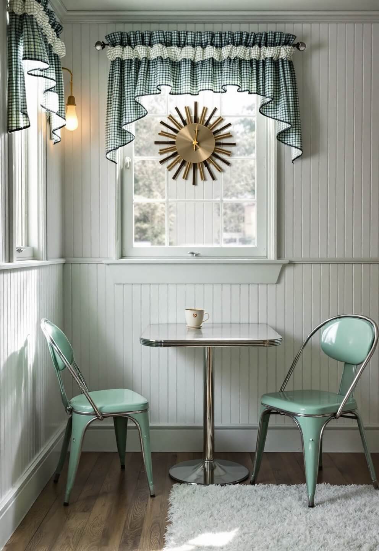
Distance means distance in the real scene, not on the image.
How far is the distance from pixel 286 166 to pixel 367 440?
1736 millimetres

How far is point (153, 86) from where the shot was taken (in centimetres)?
321

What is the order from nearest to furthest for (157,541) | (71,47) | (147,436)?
1. (157,541)
2. (147,436)
3. (71,47)

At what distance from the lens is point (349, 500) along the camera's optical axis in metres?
2.62

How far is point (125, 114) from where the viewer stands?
3.20 metres

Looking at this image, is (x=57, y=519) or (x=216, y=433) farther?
(x=216, y=433)

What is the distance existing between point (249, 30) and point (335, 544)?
277 centimetres

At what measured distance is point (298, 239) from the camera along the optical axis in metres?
3.36

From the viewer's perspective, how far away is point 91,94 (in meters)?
3.32

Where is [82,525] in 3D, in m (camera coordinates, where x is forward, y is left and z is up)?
(2.41, 0.47, -1.09)

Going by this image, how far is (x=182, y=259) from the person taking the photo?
333 cm

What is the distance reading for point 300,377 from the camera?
338cm

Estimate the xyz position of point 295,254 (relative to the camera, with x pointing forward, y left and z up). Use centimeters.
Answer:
(336, -64, 13)

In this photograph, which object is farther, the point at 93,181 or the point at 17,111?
the point at 93,181

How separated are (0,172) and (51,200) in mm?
805

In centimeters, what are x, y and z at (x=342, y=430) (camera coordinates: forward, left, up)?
(338, -94, -95)

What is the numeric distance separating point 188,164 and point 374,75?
124 centimetres

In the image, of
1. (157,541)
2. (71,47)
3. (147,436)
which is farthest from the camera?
(71,47)

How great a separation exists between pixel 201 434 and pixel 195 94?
6.65 feet

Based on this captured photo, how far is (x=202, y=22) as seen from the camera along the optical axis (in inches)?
130

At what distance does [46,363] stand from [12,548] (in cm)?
101

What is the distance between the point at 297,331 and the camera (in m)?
3.38

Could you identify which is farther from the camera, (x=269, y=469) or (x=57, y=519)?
(x=269, y=469)
